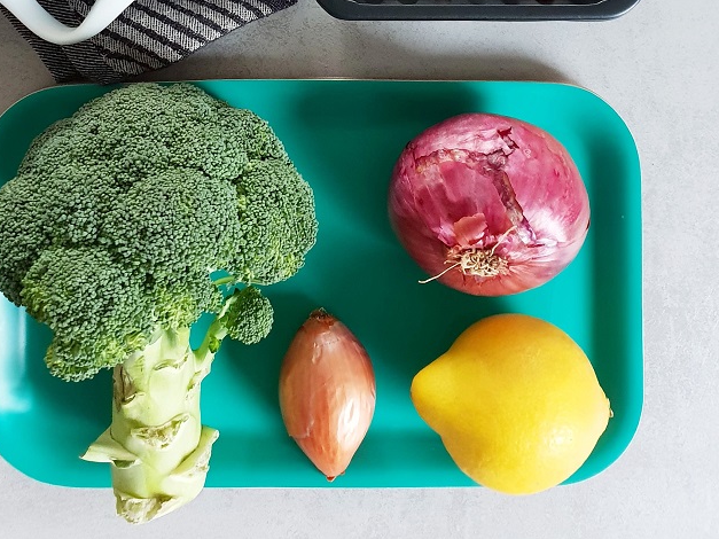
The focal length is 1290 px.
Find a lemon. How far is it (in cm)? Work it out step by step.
Position in the image: (514, 404)
Endpoints: (429, 365), (596, 440)
Span in pixels = √((596 − 429)² + (440 − 365)²) = 183 px
Physical span ≈ 7.7 cm
Depth = focal length × physical span / span in pixels = 1290 × 7.7 / 183 = 54.3 cm
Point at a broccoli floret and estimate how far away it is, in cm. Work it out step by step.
Position in the image: (149, 263)
Endpoints: (135, 521), (159, 87)
Span in pixels = √((159 − 135)² + (521 − 87)²) = 435 px
Physical span ≈ 17.7 cm
Depth = focal length × physical span / span in pixels = 1290 × 17.7 / 435 = 52.5 cm
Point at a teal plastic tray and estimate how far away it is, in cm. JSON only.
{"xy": [335, 282], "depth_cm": 59.1}
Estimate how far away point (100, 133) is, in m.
0.534
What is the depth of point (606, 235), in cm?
59.1
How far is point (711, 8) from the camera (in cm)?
59.4
